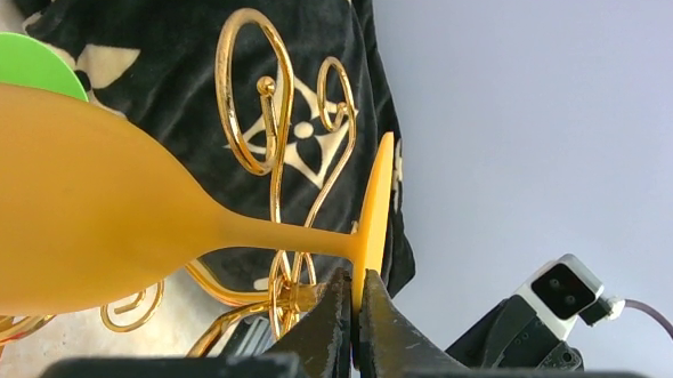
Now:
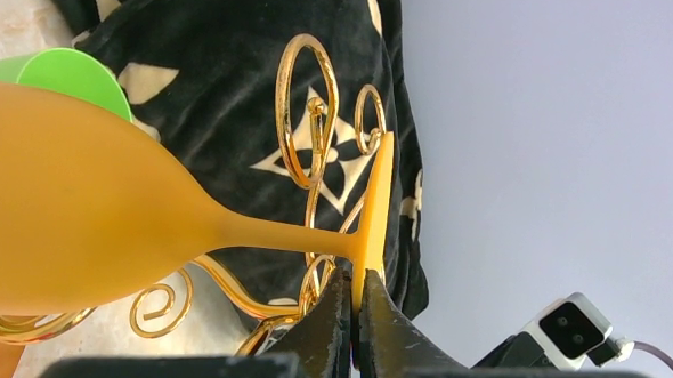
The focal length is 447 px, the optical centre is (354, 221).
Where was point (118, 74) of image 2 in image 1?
[76, 58]
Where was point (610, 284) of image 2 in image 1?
[593, 244]
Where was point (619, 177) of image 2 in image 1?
[599, 136]
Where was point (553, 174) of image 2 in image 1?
[533, 136]
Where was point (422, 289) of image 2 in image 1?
[408, 259]
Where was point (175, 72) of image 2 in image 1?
[136, 52]
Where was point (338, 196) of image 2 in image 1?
[316, 172]
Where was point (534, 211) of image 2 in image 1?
[515, 175]
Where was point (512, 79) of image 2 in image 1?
[487, 41]
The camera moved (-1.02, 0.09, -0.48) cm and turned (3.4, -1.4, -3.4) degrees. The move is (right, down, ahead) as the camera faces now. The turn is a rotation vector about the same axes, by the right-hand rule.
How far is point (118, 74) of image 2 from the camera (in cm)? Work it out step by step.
In image 1: (76, 58)
Lens distortion: small
Corrected for the turn = (76, 58) rotated by (-3.4, 1.4, 3.4) degrees = (105, 74)
Parallax in x = 105 - 118 = -13 px
Pixels from centre = 105 - 354 = -249 px
Depth = (focal length × move right - pixels from centre × move ahead) / parallax = (447 × (-1.02) - (-249) × (-0.48)) / (-13) = (-455.94 - 119.52) / (-13) = -575.46 / (-13) = 44.3 cm
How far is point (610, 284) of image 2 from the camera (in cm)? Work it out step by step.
In image 1: (593, 244)
Lens distortion: small
Corrected for the turn = (593, 244) rotated by (-3.4, 1.4, 3.4) degrees = (606, 286)
Parallax in x = 606 - 610 = -4 px, too small to triangulate
Depth ≈ 68.6 cm
